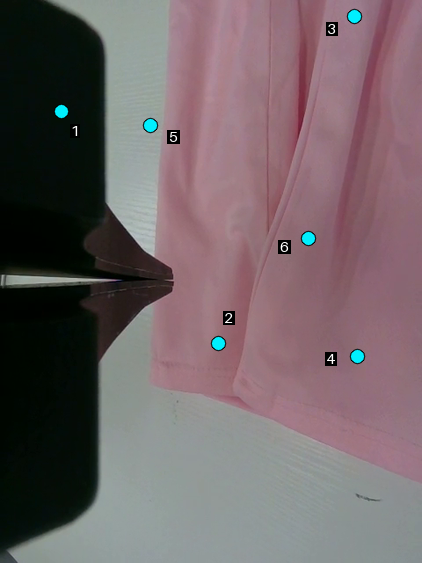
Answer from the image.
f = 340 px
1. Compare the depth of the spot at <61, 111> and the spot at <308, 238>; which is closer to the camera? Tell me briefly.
The spot at <61, 111> is closer.
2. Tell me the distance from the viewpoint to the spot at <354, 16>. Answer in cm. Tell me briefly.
Its depth is about 18.9 cm.
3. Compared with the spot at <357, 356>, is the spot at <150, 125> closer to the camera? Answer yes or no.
No
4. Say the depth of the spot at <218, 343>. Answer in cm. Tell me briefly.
About 24.9 cm from the camera.
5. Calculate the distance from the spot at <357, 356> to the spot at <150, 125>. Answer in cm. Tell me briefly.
roughly 23.6 cm
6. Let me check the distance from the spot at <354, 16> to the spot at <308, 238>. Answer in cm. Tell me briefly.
Close to 12.4 cm.
